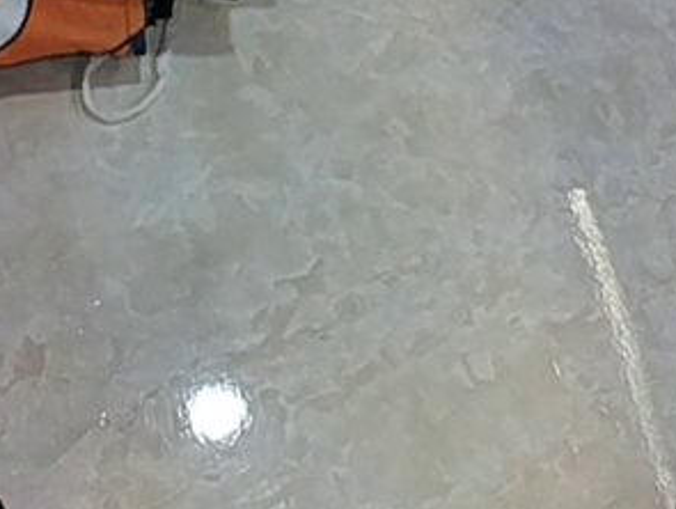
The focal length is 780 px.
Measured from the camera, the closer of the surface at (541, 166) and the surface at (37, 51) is the surface at (37, 51).
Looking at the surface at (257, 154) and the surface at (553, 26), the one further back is the surface at (553, 26).
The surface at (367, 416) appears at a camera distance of 368 mm.
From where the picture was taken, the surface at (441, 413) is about 376 mm away.
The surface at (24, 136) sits 384 mm from the camera.
